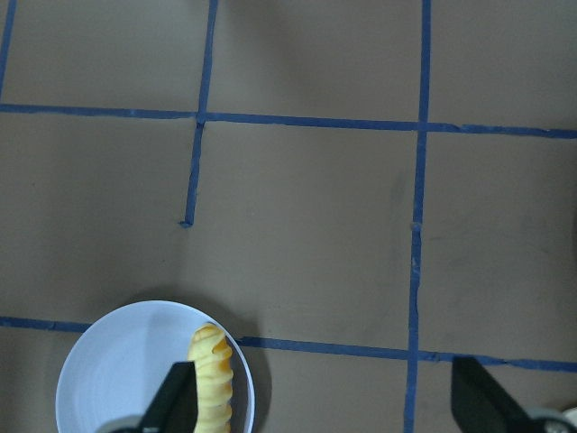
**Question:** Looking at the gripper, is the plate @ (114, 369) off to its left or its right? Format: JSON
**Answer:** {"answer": "left"}

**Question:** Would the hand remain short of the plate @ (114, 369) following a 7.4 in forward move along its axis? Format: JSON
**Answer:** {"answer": true}

